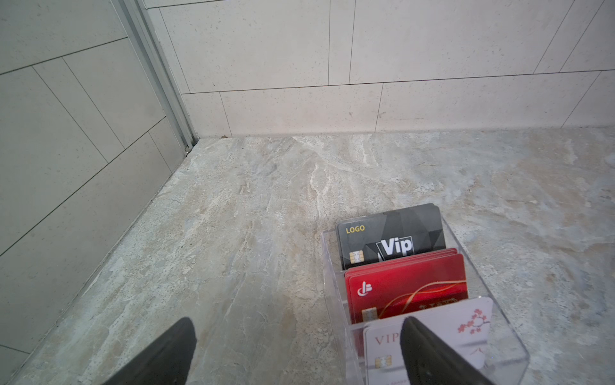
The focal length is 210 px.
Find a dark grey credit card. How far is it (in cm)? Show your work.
Location: (387, 235)
Edges: (339, 245), (441, 224)
Span in pixels = √((441 − 339)² + (245 − 224)²) = 104 px
Physical span ≈ 8.7 cm
Distance from the camera = focal length × physical span ÷ span in pixels = 210 × 8.7 ÷ 104 = 17.6 cm
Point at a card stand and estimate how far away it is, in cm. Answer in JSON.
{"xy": [507, 356], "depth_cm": 16.4}
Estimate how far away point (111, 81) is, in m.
0.328
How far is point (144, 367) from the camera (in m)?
0.066
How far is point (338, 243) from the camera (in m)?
0.172
